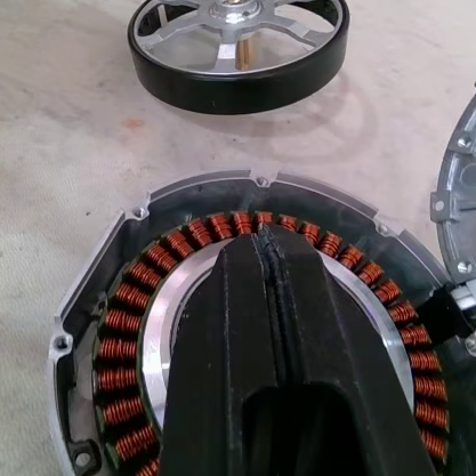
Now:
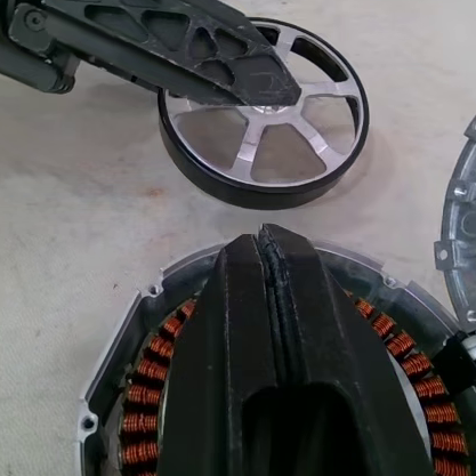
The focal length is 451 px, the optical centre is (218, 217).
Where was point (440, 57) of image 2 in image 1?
[429, 29]
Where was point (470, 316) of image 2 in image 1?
[461, 267]
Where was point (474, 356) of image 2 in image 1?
[461, 306]
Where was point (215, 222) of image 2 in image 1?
[198, 160]
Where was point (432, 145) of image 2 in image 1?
[417, 112]
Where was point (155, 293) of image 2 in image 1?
[140, 217]
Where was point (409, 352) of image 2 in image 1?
[395, 300]
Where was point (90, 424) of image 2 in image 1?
[64, 344]
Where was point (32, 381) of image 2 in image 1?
out of view
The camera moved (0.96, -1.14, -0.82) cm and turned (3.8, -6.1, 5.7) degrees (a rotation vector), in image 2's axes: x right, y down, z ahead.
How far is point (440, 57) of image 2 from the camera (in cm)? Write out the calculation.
Same point in image 1: (429, 29)
Lens distortion: small
Corrected for the turn = (429, 29) rotated by (-3.8, 6.1, -5.7) degrees = (465, 31)
Disparity in y = 31 - 57 = -26 px
Pixels from centre = 31 - 217 = -186 px
Depth = (focal length * move down - pixels from centre * move ahead) / disparity = (451 * (-1.14) - (-186) * (-0.82)) / (-26) = (-514.14 - 152.52) / (-26) = -666.66 / (-26) = 25.6 cm
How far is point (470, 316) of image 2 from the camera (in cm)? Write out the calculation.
Same point in image 1: (461, 267)
Lens distortion: small
Corrected for the turn = (461, 267) rotated by (-3.8, 6.1, -5.7) degrees = (535, 273)
Disparity in x = 535 - 470 = 65 px
Pixels from centre = 535 - 218 = 317 px
Depth = (focal length * move right - pixels from centre * move ahead) / disparity = (451 * 0.96 - 317 * (-0.82)) / 65 = (432.96 - (-259.94)) / 65 = 692.9 / 65 = 10.7 cm
